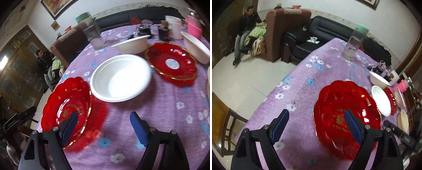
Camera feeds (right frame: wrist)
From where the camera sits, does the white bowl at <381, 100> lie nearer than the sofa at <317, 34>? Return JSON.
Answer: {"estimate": true}
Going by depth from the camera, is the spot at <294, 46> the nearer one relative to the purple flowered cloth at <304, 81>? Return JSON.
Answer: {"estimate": false}
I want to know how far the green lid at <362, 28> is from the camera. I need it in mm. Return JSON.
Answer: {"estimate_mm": 249}
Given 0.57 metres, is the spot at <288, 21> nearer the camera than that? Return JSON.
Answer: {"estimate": false}
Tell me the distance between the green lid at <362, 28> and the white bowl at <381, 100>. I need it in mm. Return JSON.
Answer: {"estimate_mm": 333}
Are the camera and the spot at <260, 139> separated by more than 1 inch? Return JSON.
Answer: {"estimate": true}
